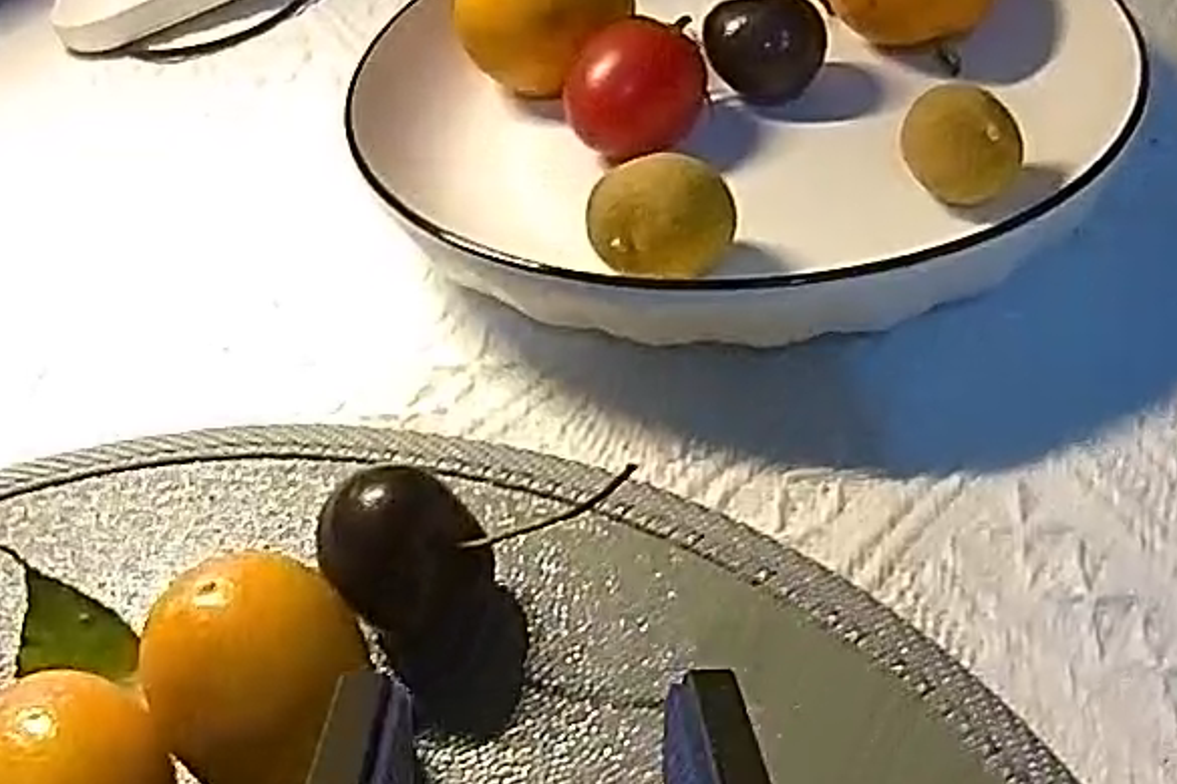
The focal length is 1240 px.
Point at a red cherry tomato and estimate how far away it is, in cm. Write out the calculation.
Pixel: (634, 87)
Edge pixels: (582, 140), (686, 36)
Size in pixels = √((686 - 582)² + (140 - 36)²) = 147 px
True size ≈ 3.2 cm
Depth = focal length × true size / size in pixels = 1240 × 3.2 / 147 = 27.0 cm
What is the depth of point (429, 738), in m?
0.178
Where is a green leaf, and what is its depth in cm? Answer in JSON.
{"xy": [65, 632], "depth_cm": 20.0}
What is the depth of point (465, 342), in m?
0.249
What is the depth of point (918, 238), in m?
0.239
